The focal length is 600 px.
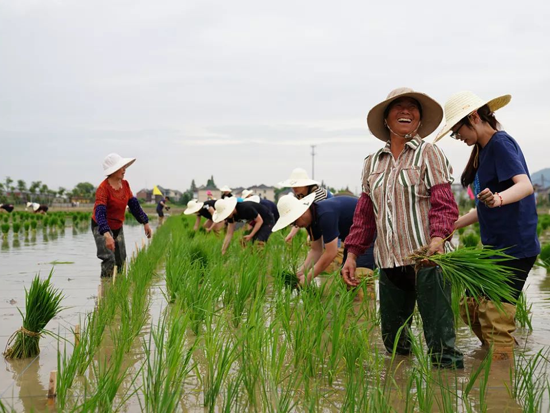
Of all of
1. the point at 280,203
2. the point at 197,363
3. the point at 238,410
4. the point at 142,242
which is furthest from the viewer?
the point at 142,242

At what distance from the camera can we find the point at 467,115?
269 cm

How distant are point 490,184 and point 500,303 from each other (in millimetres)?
590

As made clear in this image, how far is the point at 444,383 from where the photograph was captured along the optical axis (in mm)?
2455

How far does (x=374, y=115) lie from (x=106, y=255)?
327 centimetres

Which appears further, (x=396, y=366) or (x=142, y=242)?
(x=142, y=242)

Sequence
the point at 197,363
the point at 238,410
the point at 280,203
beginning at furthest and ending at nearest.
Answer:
the point at 280,203
the point at 197,363
the point at 238,410

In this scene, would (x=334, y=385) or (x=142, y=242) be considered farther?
(x=142, y=242)

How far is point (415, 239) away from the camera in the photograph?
253 centimetres

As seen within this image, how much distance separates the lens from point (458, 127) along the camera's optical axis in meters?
2.77

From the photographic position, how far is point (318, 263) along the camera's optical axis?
12.7 ft

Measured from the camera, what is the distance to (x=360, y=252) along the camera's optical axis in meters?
2.87

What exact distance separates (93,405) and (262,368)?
2.08ft

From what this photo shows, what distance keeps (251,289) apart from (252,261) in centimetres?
63

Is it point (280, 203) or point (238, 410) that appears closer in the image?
point (238, 410)

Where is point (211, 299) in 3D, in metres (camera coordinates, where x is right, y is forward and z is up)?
(-0.31, 2.92, -0.46)

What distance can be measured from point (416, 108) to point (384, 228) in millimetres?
564

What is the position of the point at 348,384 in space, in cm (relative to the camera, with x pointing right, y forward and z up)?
(23, 187, -56)

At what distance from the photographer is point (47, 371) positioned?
9.01 ft

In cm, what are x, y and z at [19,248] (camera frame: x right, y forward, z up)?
(-431, 1007, -71)

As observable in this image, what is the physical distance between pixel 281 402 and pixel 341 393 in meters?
0.60

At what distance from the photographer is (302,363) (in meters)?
2.43

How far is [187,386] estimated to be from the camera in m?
2.46
